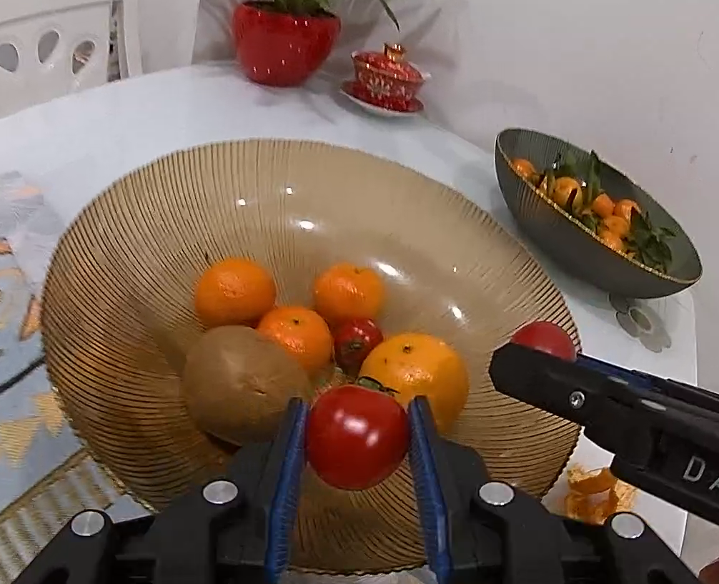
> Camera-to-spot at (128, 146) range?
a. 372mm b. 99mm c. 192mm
a
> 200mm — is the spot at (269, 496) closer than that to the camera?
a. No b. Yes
b
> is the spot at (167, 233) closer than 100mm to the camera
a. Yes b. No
b
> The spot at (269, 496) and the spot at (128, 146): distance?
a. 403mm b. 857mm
a
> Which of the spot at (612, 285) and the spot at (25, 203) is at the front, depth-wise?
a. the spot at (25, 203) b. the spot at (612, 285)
a
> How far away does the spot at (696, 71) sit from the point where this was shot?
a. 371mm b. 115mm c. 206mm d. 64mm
a
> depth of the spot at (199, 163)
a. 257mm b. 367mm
a
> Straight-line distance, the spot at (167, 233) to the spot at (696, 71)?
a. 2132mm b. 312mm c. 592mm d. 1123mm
c
